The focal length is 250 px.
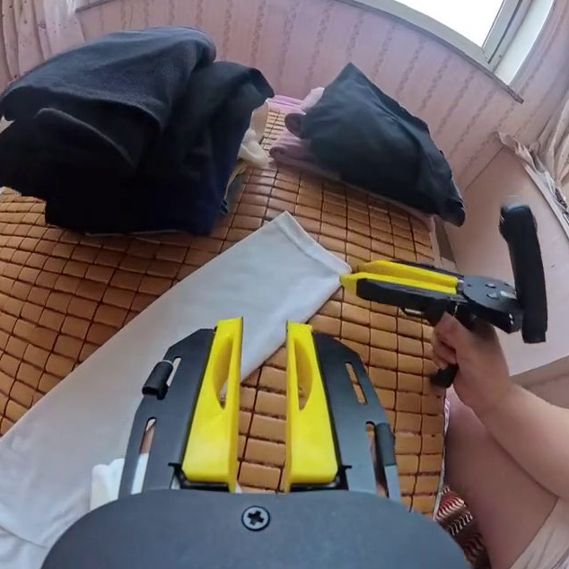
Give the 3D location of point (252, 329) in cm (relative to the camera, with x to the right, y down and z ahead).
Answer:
(-2.6, 3.7, 20.7)

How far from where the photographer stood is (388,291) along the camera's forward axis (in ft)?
0.607

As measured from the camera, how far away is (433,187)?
0.957ft

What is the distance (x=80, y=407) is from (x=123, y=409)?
0.130ft

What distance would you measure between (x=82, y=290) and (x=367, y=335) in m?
0.273

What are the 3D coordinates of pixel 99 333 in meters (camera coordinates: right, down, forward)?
(-0.157, 0.037, 0.176)

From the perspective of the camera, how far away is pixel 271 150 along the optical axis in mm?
325

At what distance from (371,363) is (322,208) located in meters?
0.188

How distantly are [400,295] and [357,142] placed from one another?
0.654 ft

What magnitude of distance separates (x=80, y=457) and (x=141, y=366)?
0.089 metres

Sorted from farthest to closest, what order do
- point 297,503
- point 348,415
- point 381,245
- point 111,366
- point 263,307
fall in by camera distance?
point 381,245 > point 263,307 > point 111,366 > point 348,415 > point 297,503

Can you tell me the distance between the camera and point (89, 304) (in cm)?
18.6

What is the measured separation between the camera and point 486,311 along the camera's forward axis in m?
0.156

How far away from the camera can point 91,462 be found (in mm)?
121

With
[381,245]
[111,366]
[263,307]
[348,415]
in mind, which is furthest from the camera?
[381,245]

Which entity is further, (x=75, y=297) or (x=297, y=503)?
(x=75, y=297)

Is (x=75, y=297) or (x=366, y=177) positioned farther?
(x=366, y=177)

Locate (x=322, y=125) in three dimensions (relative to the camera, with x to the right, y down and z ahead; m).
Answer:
(0.046, -0.186, 0.266)

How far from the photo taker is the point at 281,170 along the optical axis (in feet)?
1.078

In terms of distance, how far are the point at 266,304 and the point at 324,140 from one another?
0.210 meters

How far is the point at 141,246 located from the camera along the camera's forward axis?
22.7 centimetres

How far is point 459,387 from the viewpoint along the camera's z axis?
0.614ft

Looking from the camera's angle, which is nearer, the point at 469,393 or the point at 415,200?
the point at 469,393
